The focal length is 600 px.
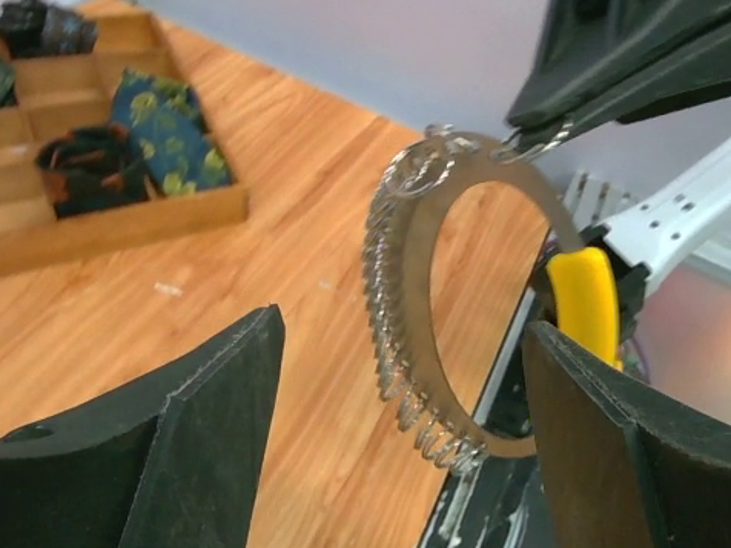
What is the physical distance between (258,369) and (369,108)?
2.555 ft

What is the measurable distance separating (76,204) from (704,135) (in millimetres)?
680

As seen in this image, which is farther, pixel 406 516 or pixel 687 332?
pixel 687 332

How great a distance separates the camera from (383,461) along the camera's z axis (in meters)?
0.486

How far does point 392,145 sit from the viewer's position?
755mm

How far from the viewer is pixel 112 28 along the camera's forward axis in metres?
0.744

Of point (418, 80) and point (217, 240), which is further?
point (418, 80)

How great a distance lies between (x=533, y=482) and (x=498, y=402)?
0.246 feet

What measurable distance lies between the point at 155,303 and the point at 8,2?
1.330ft

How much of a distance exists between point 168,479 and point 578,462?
0.065 metres

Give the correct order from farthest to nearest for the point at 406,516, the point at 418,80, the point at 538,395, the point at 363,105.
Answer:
the point at 363,105, the point at 418,80, the point at 406,516, the point at 538,395

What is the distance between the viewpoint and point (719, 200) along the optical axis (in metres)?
0.434

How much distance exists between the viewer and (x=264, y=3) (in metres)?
0.829

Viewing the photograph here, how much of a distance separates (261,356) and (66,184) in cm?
46.1

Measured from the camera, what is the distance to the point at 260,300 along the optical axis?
0.568m

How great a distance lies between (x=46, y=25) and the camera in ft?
2.157

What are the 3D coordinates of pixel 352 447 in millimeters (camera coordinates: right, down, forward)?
(-10, 139, 489)

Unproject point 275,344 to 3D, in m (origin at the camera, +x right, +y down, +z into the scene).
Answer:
(-0.021, 0.017, 0.146)

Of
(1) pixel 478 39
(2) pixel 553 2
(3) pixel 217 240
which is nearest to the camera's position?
(2) pixel 553 2

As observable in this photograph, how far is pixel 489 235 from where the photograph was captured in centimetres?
67.6

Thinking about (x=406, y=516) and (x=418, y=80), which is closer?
(x=406, y=516)

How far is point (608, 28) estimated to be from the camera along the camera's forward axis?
16.8 centimetres

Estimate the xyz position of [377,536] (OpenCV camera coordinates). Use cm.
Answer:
(0.9, 19.4, 44.8)
